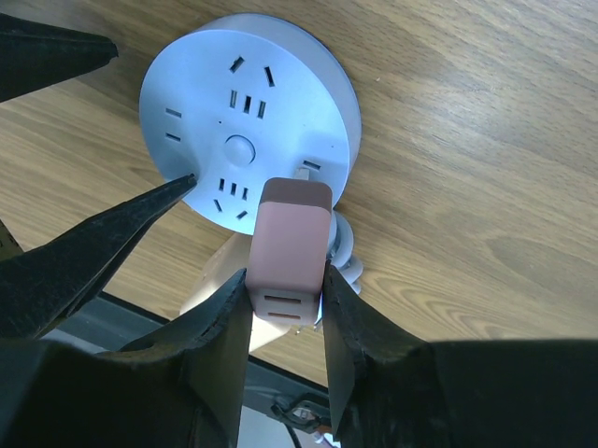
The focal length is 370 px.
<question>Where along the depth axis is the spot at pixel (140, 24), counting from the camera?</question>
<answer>Around 169 mm.</answer>
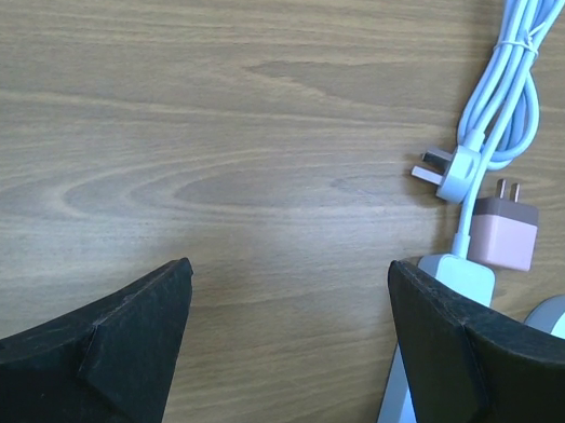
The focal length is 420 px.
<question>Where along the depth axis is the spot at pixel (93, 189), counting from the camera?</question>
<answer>Around 235 mm.</answer>
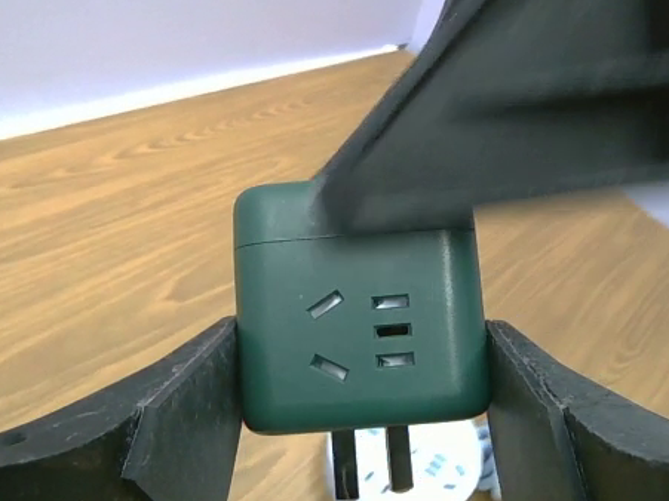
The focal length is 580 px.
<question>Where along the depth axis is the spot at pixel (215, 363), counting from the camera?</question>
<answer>Around 121 mm.</answer>
